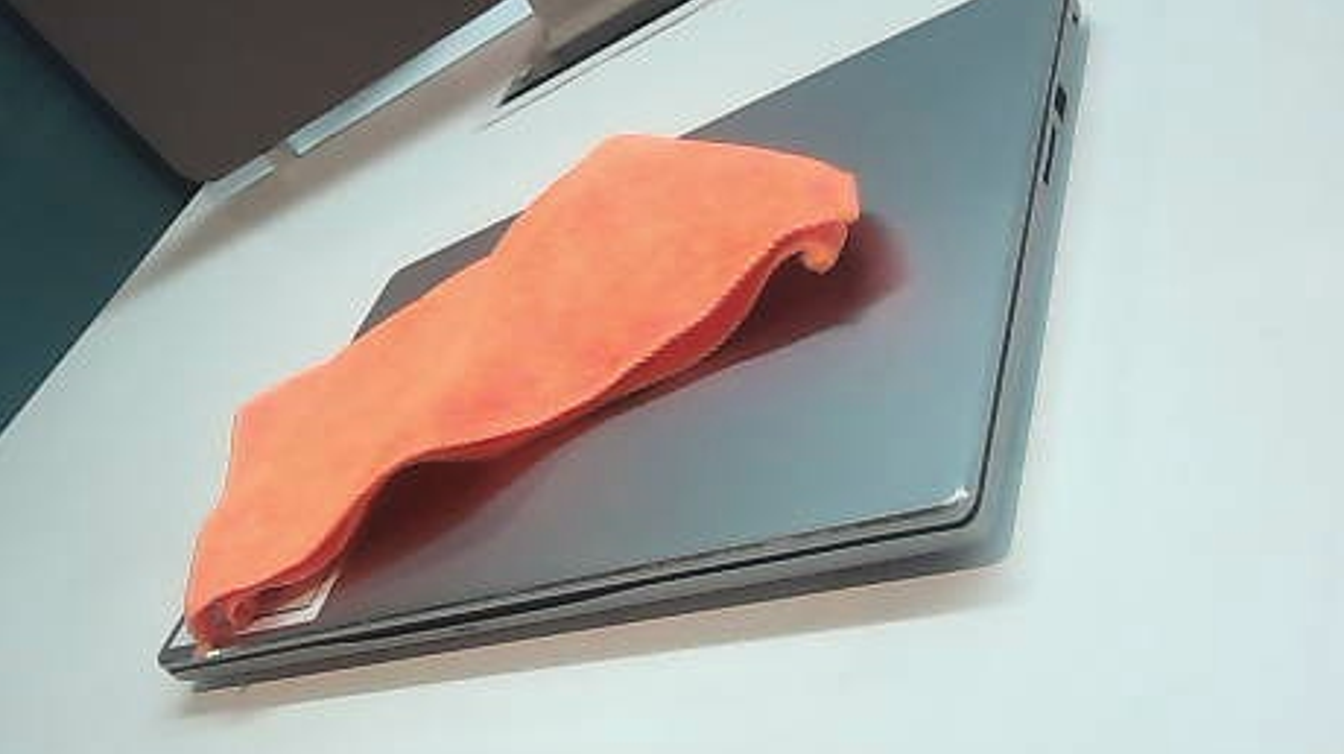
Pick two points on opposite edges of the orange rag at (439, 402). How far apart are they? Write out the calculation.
Physical span ≈ 25.2 cm
Edges: (191, 580), (785, 155)
Span in the image = √((785 - 191)² + (580 - 155)²) = 730 px
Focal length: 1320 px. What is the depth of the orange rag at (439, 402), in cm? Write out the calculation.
Distance from the camera = focal length · physical span / span in the image = 1320 · 25.2 / 730 = 45.6 cm
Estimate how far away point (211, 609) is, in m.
0.457
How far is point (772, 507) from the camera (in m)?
0.319
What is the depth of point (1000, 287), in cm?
32.3
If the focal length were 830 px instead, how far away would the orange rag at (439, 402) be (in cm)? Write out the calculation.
Distance from the camera = focal length · physical span / span in the image = 830 · 25.2 / 730 = 28.7 cm
